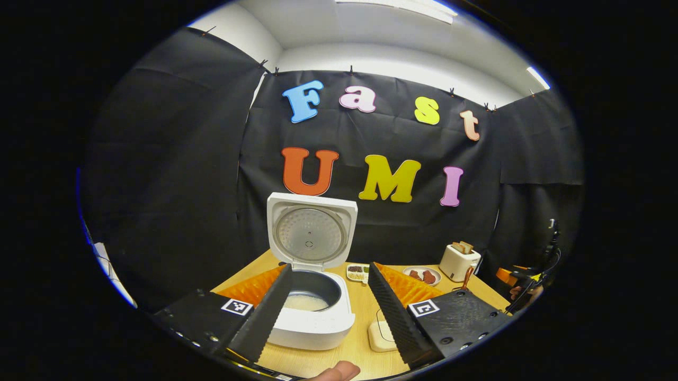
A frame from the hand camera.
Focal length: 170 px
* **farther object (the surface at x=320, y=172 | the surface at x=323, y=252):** the surface at x=320, y=172
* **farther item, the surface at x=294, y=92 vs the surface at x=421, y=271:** the surface at x=294, y=92
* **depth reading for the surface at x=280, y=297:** 0.099 meters
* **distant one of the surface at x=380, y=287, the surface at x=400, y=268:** the surface at x=400, y=268
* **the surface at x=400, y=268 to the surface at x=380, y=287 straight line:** 0.768 meters
